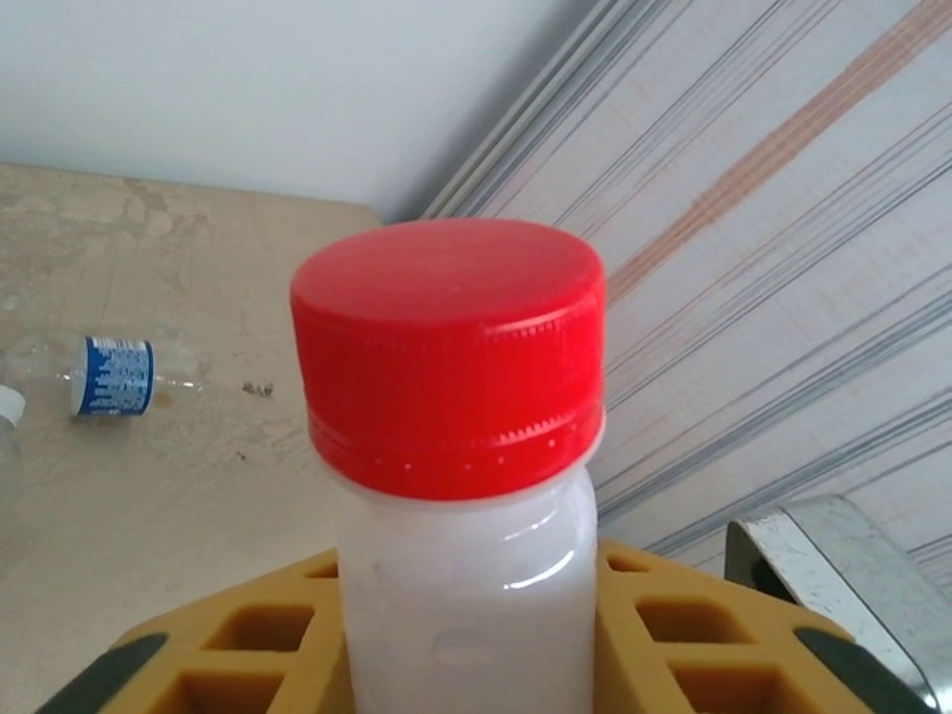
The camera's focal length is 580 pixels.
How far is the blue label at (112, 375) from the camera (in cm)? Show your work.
Actual size ≈ 5.4 cm
Edges: (112, 339), (112, 415)
Apparent size = 415 - 339 = 76 px
Distance from the camera = focal length × actual size / apparent size = 580 × 5.4 / 76 = 41.2 cm
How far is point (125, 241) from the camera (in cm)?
54.3
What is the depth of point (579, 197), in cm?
75.0
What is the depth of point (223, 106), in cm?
59.7
